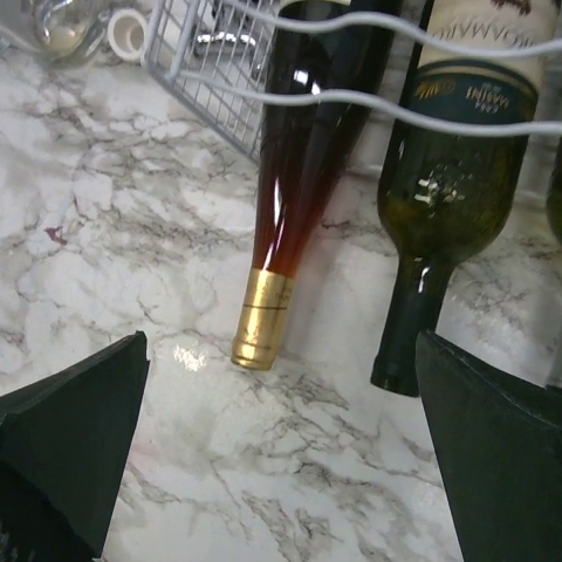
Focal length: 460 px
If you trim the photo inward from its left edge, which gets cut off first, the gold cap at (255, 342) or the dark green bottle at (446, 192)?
the gold cap
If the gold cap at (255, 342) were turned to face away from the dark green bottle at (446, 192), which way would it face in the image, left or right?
left
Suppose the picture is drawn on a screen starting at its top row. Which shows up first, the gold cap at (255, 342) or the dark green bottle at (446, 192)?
the dark green bottle
